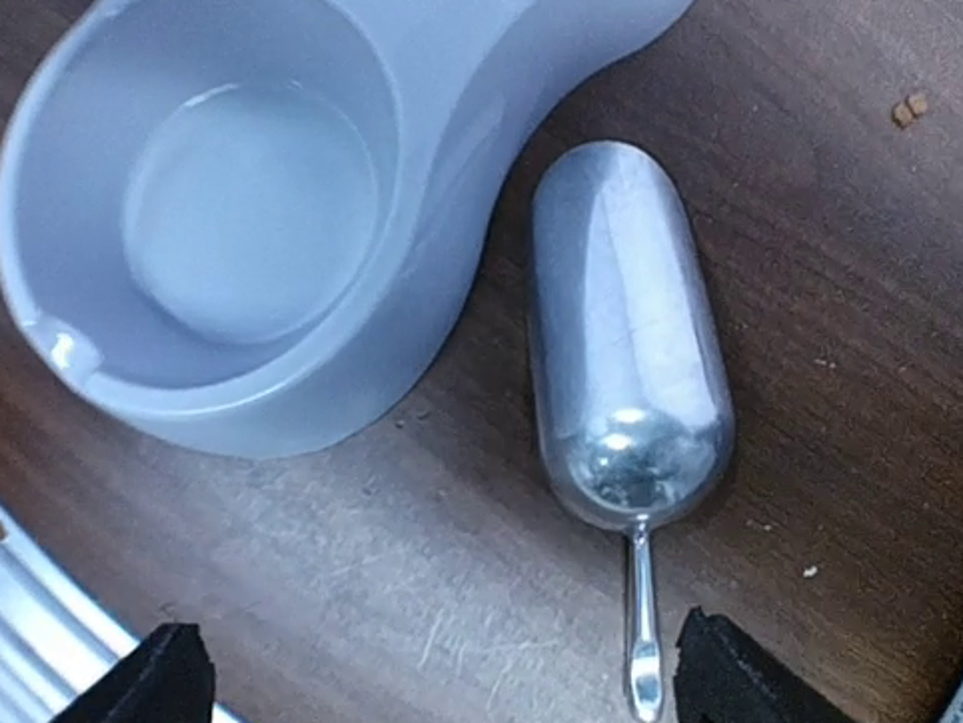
The metal scoop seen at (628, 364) lies roughly 10.4 centimeters from the fingertips.
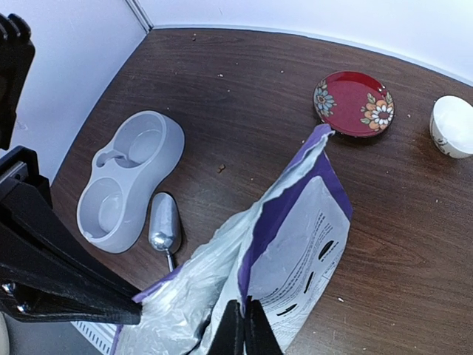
The red flowered plate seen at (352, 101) lies roughly 44.8 centimeters from the fingertips.
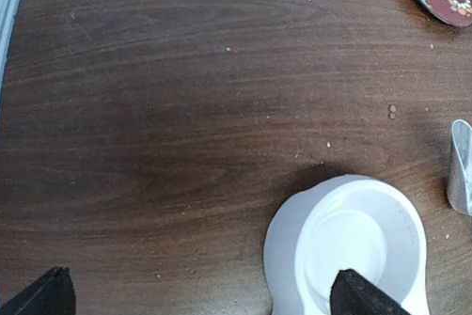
The white bowl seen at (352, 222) lies roughly 24.1 centimeters from the fingertips.
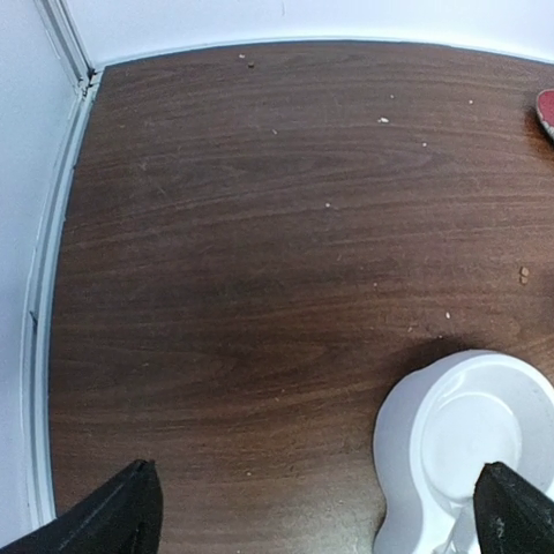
The white bowl seen at (478, 409) lies roughly 24.6 centimeters from the fingertips.
